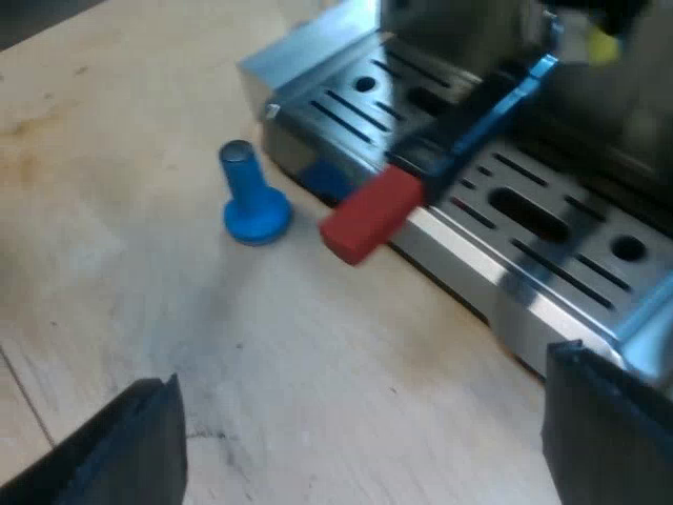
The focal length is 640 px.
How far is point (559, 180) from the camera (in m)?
0.402
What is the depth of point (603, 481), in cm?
9.0
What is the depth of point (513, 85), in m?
0.303
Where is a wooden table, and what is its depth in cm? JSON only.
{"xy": [126, 126], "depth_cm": 57.2}
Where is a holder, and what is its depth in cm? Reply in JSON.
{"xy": [370, 214], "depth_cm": 27.1}
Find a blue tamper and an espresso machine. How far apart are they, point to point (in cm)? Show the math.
Blue tamper: pixel (252, 200), depth ≈ 44.9 cm
Espresso machine: pixel (547, 263), depth ≈ 36.4 cm
Offset across the image ≈ 18.4 cm
Depth offset = 44.9 − 36.4 = 8.5 cm
Total distance = √(offset across the image² + depth offset²) = √(18.4² + 8.5²) = 20.3 cm
